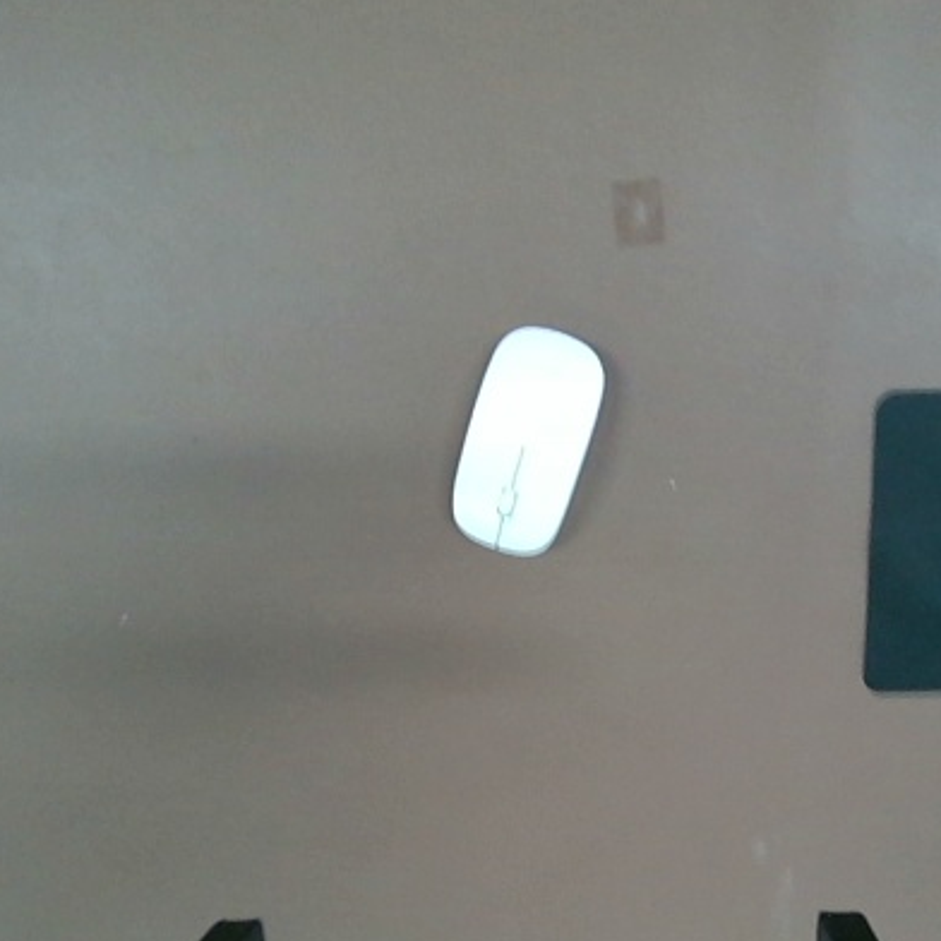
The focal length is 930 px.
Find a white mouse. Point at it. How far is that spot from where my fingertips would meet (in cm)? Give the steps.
Where the fingertips would meet: at (546, 933), depth ≈ 16.4 cm
White mouse: at (541, 390), depth ≈ 45.9 cm
Forward = object depth - fingertip depth = 45.9 - 16.4 = 29.5 cm
Right of the fingertips ≈ -2.1 cm
Down from the fingertips ≈ -15.7 cm
Distance = sqrt(forward^2 + right^2 + down^2) = sqrt(29.5^2 + (-2.1)^2 + (-15.7)^2) = 33.5 cm
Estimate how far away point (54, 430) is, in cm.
47.9
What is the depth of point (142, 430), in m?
0.478
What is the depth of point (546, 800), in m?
0.529
